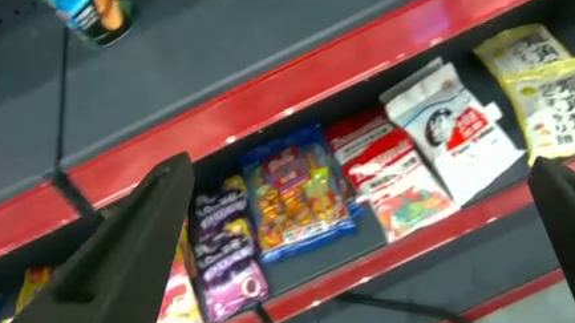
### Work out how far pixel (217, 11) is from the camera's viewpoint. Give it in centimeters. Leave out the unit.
44.7

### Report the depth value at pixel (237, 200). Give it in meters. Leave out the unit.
0.816

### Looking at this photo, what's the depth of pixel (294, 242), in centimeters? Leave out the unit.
71.3

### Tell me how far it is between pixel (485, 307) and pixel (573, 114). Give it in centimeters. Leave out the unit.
50.4

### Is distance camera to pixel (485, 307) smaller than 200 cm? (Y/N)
Y.

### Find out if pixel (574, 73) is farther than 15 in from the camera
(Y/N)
Y.

